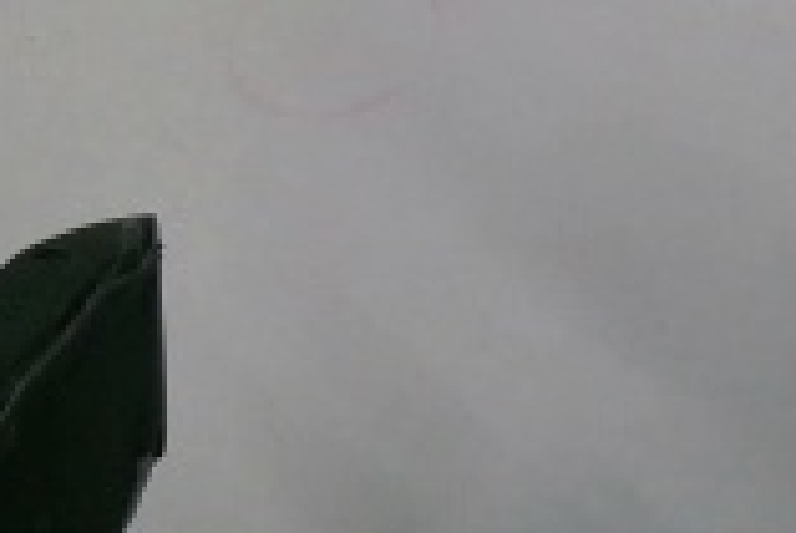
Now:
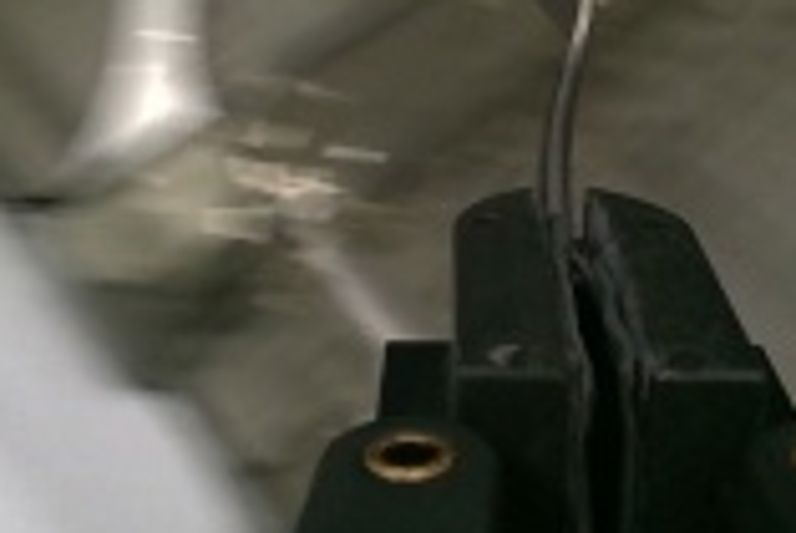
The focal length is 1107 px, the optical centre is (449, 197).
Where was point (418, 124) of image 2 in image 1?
out of view
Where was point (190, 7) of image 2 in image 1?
out of view
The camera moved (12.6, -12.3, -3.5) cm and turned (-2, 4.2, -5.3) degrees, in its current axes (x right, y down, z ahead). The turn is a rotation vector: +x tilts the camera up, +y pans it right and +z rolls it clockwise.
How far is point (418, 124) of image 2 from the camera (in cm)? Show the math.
Match in image 1: out of view, so can't triangulate
Estimated depth ≈ 29.5 cm
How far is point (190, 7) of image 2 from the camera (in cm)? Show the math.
Match in image 1: out of view, so can't triangulate
Estimated depth ≈ 32.4 cm
